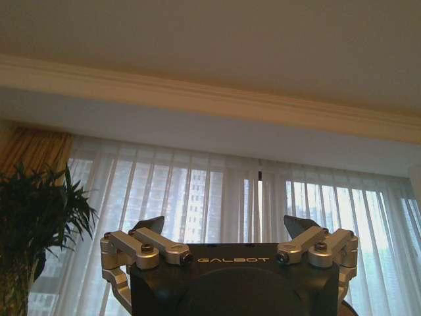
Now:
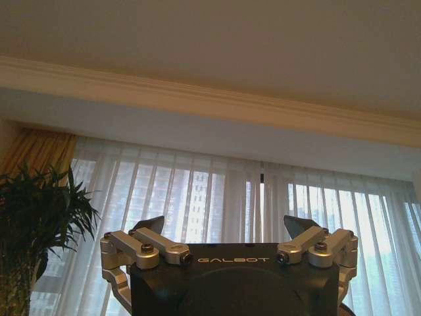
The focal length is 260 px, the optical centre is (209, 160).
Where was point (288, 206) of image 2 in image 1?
[286, 204]
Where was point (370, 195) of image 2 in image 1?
[367, 192]
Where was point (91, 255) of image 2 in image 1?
[89, 255]
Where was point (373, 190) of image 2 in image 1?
[370, 187]
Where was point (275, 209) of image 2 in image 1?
[274, 208]
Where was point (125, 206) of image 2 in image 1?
[122, 206]
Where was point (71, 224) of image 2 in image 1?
[68, 224]
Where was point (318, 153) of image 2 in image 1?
[315, 150]
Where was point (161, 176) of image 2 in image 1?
[158, 175]
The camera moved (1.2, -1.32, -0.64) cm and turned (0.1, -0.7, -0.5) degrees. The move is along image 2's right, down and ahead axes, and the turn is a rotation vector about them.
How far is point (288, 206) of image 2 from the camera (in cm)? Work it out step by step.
In image 1: (286, 204)
Lens distortion: small
Corrected for the turn = (286, 204) rotated by (-0.1, 0.7, 0.5) degrees = (289, 205)
Shift in x = 289 − 288 = 1 px, too small to triangulate
Depth ≈ 263.6 cm
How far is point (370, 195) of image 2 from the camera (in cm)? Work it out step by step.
In image 1: (367, 192)
Lens distortion: small
Corrected for the turn = (367, 192) rotated by (-0.1, 0.7, 0.5) degrees = (371, 194)
Shift in x = 371 − 370 = 1 px, too small to triangulate
Depth ≈ 275.3 cm
